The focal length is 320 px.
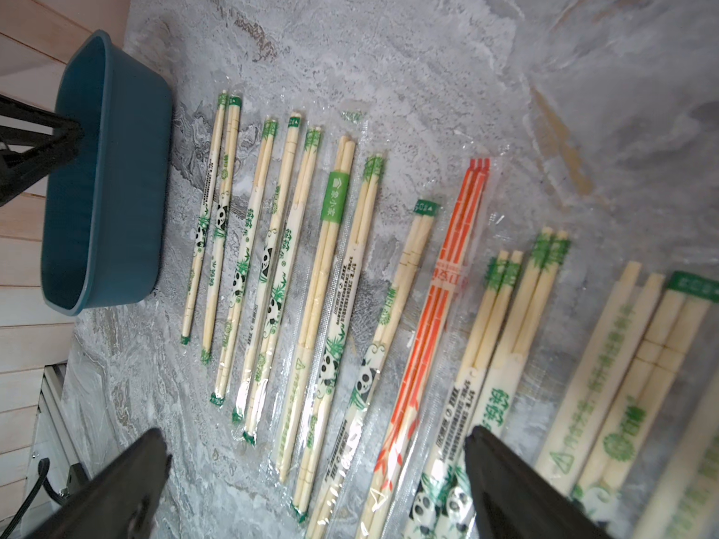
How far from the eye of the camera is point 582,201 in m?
0.13

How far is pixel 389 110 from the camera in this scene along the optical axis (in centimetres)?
17.7

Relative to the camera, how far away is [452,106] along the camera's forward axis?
0.523 feet

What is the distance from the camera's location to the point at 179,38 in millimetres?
303

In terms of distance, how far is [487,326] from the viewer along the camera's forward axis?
0.14 metres

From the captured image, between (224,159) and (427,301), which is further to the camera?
(224,159)

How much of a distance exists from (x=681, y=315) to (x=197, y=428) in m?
0.29

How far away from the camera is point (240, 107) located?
244mm

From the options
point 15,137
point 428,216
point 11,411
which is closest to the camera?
point 428,216

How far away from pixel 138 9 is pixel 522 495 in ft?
1.83

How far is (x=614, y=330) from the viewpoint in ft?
0.40

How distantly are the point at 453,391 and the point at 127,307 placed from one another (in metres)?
0.35

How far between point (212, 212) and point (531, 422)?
9.71 inches

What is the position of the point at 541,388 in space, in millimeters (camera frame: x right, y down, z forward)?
(71, 44, 135)

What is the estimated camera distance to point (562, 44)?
13.9 centimetres

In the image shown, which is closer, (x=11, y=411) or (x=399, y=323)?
(x=399, y=323)

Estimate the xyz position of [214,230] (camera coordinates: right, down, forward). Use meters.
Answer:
(-0.122, -0.031, 0.251)

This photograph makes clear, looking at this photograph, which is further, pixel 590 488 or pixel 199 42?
pixel 199 42

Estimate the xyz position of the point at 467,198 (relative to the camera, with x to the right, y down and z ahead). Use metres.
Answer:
(0.047, -0.030, 0.149)

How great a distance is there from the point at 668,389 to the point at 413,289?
0.09m

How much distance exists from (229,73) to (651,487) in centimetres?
33.1

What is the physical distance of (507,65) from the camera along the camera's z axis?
5.83 inches

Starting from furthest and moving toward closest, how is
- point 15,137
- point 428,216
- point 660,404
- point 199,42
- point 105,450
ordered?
point 105,450 → point 199,42 → point 15,137 → point 428,216 → point 660,404
